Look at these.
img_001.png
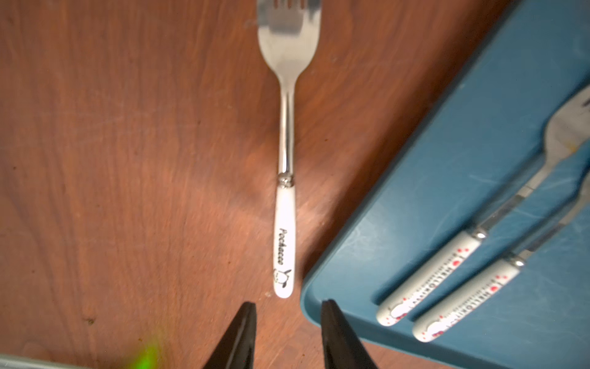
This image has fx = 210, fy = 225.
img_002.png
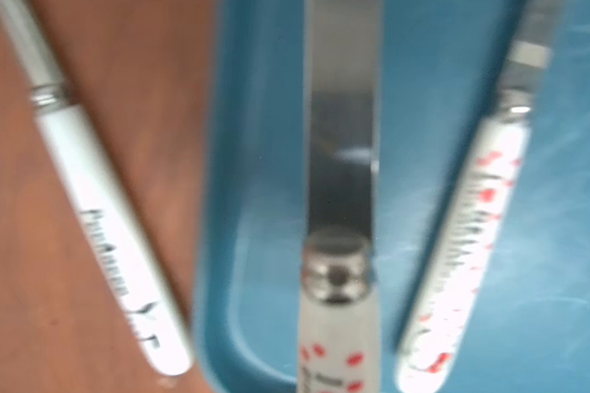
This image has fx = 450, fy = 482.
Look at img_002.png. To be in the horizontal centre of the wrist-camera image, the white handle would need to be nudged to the right.
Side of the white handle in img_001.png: right.
